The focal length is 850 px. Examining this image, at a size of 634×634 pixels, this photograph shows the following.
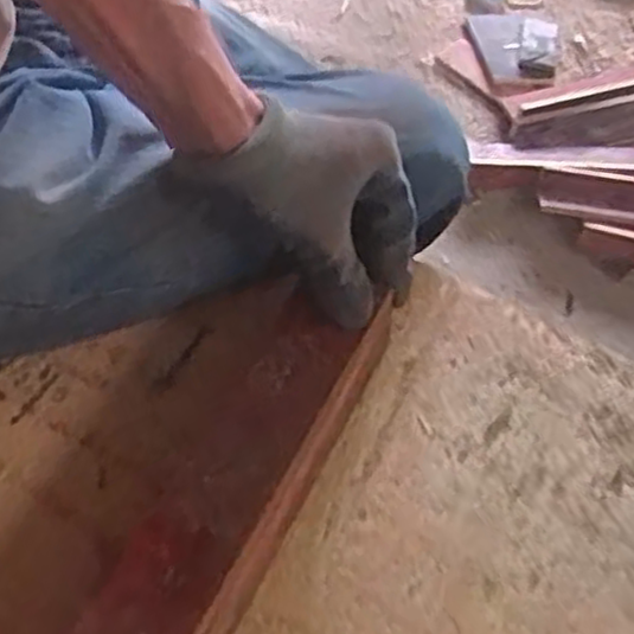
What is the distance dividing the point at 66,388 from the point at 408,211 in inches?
8.83

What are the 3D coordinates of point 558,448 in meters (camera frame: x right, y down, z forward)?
(0.132, 0.069, 0.510)

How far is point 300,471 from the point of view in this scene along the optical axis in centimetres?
44.2

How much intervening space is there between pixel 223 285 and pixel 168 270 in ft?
0.159

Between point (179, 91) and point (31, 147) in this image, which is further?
point (31, 147)

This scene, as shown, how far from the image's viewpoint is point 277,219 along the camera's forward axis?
0.401m

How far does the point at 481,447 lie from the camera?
0.506 meters

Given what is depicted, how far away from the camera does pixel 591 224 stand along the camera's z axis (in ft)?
4.437

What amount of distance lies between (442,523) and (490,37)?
126.0 centimetres

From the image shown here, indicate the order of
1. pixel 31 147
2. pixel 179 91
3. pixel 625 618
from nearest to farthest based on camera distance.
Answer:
pixel 179 91 < pixel 31 147 < pixel 625 618

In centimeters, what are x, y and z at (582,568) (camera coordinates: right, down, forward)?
(13.4, 12.4, 48.4)

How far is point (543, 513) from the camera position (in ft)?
1.617

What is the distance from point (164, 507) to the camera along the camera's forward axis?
424 millimetres

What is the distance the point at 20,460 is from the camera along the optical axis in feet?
1.593

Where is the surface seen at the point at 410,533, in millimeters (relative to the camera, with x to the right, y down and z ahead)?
(47, 110, 482)

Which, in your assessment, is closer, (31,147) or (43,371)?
(31,147)

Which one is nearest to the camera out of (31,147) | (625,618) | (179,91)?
(179,91)

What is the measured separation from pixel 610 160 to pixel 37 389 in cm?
118.4

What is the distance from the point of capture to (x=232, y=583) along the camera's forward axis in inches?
16.25

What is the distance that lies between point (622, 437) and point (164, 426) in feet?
0.847

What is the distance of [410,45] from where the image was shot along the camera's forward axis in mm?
1579

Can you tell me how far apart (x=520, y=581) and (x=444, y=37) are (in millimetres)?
1285

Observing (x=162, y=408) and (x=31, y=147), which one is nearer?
(x=31, y=147)
